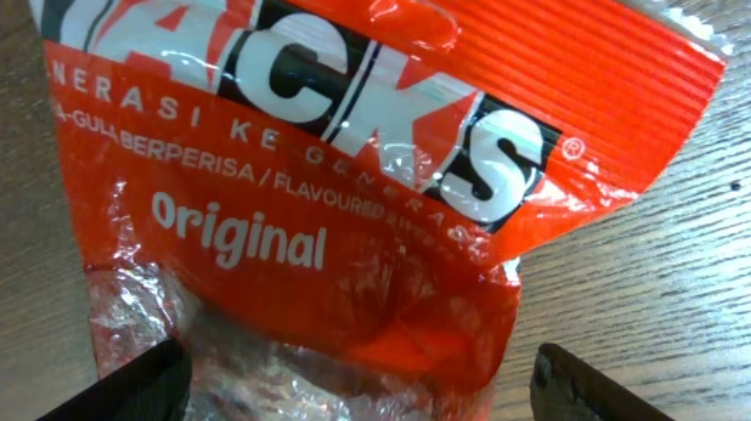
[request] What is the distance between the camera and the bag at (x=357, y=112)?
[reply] approx. 0.073 m
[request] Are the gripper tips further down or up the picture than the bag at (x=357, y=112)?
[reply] down
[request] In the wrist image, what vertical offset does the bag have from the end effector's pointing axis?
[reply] up: 0.053 m
